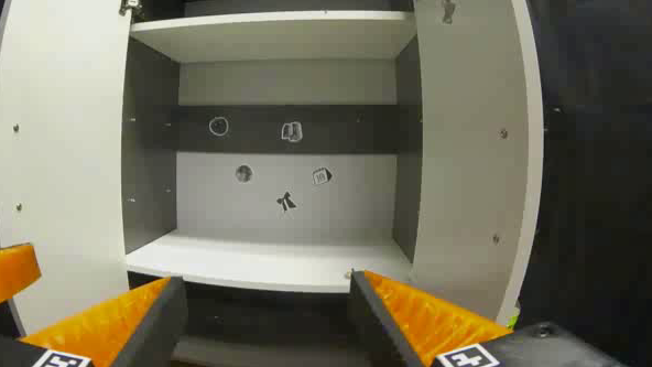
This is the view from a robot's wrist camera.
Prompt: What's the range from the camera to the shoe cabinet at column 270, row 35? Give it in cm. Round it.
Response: 57 cm

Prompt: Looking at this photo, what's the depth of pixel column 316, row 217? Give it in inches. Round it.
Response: 30 in

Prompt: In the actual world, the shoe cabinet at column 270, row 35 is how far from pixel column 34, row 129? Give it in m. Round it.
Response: 0.43 m

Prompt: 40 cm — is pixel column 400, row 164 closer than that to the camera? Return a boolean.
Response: false

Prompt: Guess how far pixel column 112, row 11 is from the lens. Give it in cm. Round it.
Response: 41 cm

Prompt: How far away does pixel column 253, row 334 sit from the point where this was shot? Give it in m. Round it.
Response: 0.64 m

